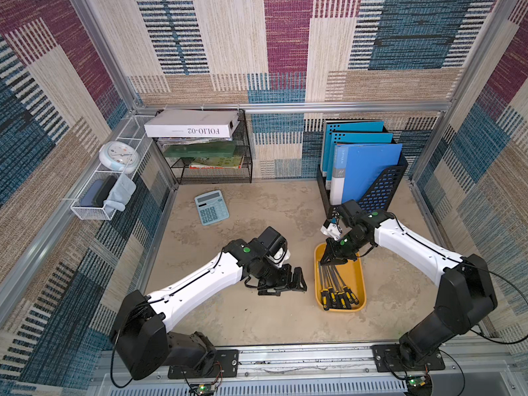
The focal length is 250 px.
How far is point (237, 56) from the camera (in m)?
0.82
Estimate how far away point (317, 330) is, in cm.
81.0
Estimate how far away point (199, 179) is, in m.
1.25
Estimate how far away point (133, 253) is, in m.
0.94
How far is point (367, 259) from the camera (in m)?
0.97
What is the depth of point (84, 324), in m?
0.72
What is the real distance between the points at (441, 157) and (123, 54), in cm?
123.9
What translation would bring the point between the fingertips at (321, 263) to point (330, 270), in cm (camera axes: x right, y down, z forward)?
4.8, 5.0, 11.2
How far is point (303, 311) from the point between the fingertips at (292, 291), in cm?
13.3
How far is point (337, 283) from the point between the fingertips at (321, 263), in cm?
13.9
